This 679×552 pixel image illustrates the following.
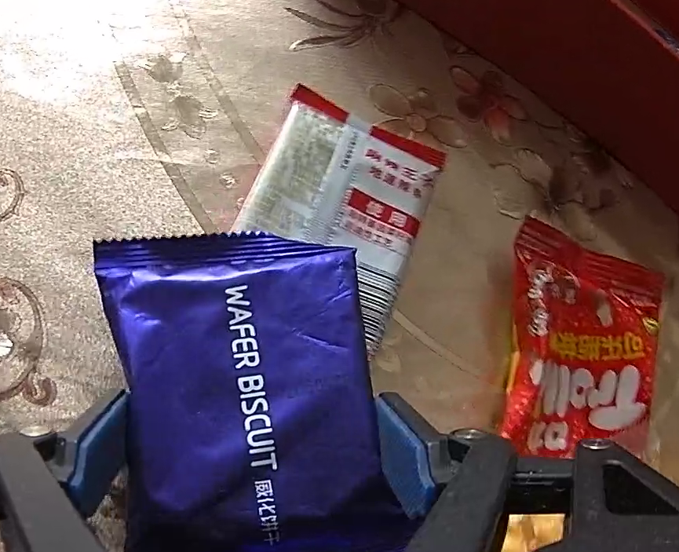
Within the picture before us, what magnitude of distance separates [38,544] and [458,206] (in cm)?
18.9

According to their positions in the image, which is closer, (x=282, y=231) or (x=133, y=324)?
(x=133, y=324)

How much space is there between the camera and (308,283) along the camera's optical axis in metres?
0.152

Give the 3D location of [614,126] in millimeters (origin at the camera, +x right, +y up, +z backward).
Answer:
(134, 70, -252)

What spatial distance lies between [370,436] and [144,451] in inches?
2.15

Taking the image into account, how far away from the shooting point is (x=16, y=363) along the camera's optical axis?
14.7 centimetres

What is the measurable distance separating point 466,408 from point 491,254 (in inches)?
2.37

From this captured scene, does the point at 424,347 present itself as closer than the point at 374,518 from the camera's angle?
No

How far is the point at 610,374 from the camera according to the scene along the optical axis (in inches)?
7.56

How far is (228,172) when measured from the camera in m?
0.191

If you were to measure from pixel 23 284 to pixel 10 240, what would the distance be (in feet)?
0.050

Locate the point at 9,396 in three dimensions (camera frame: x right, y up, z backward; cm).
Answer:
(-9.2, -3.5, -14.4)

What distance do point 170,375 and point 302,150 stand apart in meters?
0.093

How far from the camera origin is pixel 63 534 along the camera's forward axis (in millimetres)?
64

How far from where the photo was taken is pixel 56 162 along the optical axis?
17.1 centimetres

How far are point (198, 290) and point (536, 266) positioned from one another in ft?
0.403

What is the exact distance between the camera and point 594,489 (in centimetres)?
8.0

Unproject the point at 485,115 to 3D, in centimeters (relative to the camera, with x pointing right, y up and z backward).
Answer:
(6.5, 6.9, -24.4)

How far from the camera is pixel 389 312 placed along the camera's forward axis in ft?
0.622

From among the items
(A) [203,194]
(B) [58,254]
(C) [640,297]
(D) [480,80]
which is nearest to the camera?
(B) [58,254]

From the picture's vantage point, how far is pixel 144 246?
0.148m

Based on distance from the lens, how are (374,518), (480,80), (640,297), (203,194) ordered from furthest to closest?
(480,80) > (640,297) > (203,194) > (374,518)
